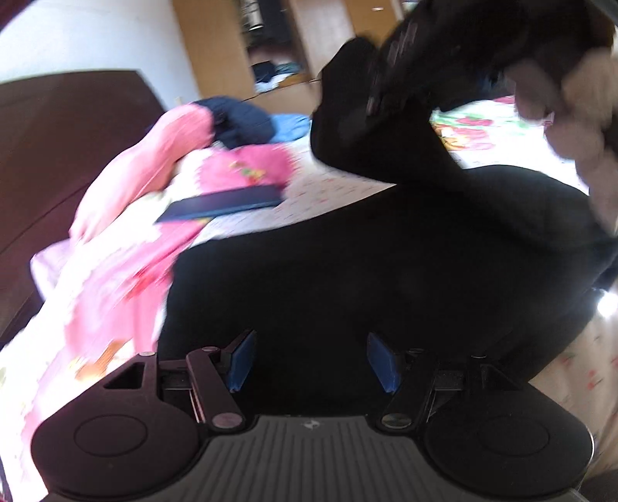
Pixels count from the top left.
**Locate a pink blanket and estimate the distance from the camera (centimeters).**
(128, 216), 49 cm

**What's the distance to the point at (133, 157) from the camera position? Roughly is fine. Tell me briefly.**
Measured from the camera, the point at (133, 157) is 50 cm away.

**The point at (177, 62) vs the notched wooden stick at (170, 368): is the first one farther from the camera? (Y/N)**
No notched wooden stick in view, so I can't say.

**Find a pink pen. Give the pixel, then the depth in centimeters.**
I can't answer that: there isn't a pink pen in the photo.

